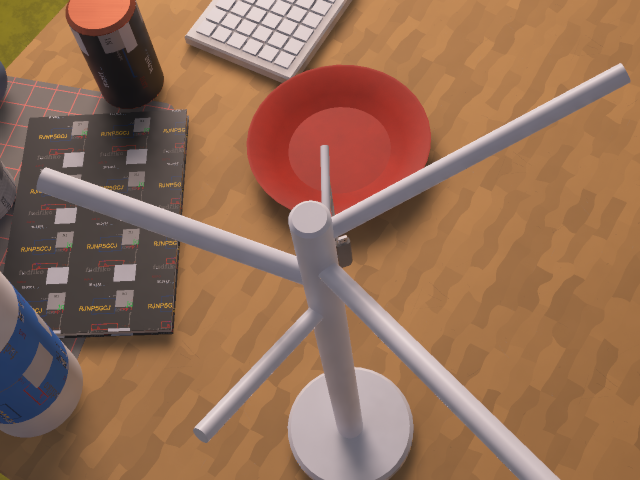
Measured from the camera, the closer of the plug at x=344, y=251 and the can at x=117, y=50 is the plug.
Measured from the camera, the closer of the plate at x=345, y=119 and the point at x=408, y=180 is the point at x=408, y=180.
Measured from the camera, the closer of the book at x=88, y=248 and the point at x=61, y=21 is the book at x=88, y=248.
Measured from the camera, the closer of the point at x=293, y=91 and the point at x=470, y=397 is the point at x=470, y=397.
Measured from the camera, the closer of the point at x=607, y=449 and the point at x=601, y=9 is the point at x=607, y=449.
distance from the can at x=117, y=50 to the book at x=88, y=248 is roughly 19 centimetres
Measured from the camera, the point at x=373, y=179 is 90 centimetres away.
